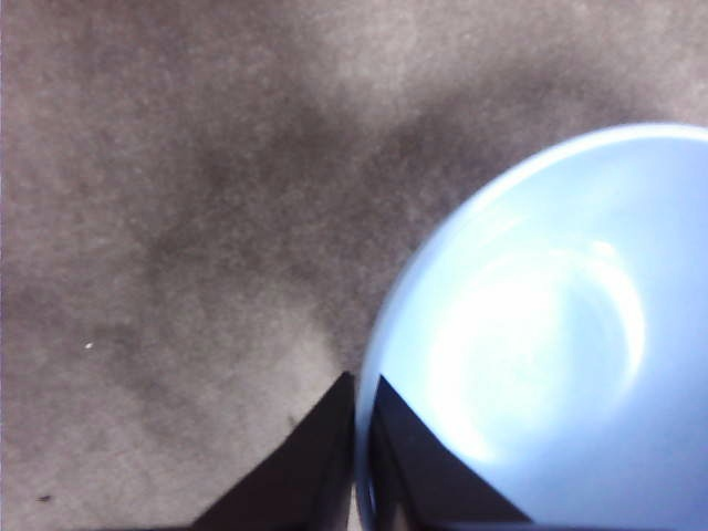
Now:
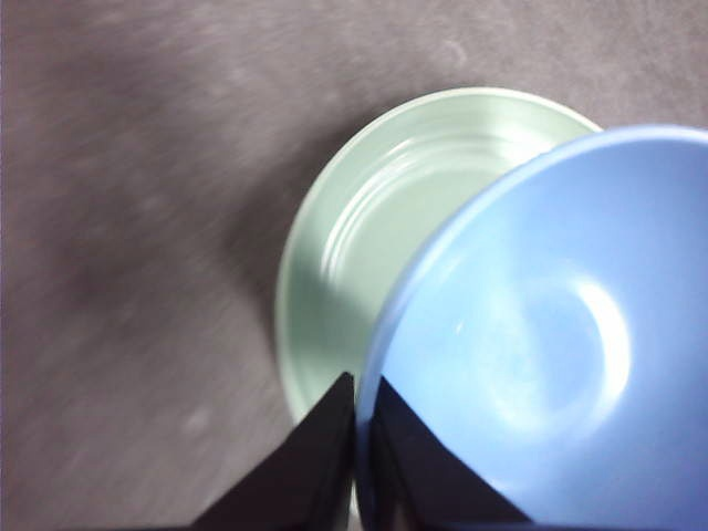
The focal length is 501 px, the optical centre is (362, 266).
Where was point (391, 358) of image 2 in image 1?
moved
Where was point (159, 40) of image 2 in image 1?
out of view
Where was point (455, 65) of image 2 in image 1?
out of view
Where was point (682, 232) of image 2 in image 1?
out of view
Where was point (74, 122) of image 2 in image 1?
out of view
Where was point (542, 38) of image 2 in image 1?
out of view
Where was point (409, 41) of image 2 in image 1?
out of view
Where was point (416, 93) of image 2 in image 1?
out of view
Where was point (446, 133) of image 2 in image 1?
out of view
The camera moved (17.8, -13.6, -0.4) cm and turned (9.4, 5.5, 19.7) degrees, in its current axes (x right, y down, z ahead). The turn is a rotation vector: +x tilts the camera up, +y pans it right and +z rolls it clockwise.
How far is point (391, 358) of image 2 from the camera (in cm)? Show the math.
Match in image 1: it moved, so can't triangulate
Depth: about 14.2 cm
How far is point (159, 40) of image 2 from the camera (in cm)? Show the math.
Match in image 1: out of view, so can't triangulate
Depth: about 22.3 cm
